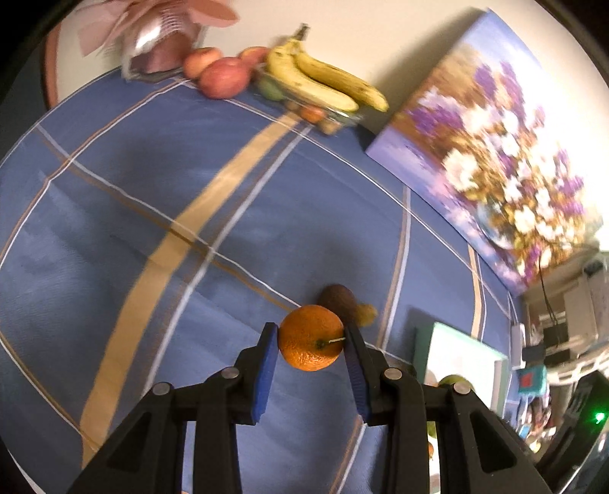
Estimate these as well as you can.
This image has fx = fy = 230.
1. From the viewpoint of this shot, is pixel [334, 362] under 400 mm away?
yes
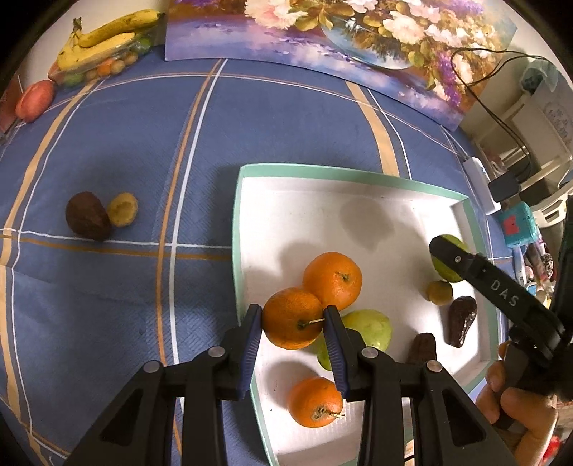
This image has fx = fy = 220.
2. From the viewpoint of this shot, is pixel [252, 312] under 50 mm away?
no
